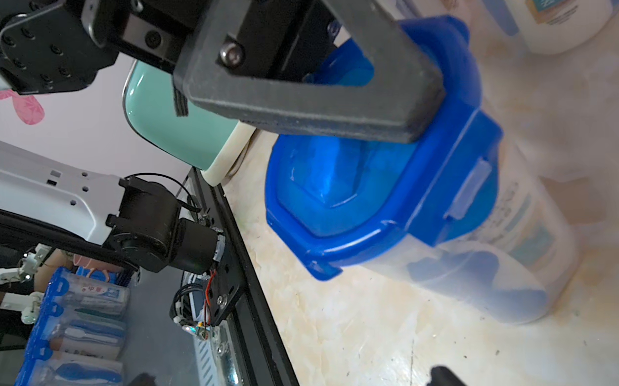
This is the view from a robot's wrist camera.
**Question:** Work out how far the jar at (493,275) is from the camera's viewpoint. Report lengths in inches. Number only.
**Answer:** 5.4

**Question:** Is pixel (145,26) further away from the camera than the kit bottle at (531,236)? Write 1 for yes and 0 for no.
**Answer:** 0

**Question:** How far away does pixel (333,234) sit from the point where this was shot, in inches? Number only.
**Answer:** 4.1

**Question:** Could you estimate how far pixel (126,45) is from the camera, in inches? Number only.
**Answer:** 4.7

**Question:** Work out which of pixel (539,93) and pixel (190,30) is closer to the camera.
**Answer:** pixel (190,30)

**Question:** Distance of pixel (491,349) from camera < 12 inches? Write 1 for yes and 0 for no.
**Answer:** 1

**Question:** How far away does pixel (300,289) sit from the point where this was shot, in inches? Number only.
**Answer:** 12.9

